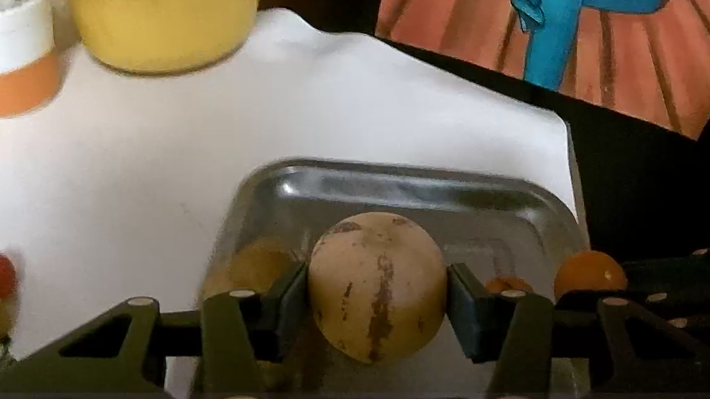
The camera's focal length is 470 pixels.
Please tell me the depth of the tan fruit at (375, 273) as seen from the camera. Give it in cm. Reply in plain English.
The estimated depth of the tan fruit at (375, 273) from the camera is 13.5cm.
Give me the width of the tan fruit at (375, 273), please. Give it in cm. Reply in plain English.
The tan fruit at (375, 273) is approximately 4.3cm in width.
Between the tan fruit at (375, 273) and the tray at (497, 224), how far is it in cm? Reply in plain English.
The tray at (497, 224) and the tan fruit at (375, 273) sit about 16.4cm from each other.
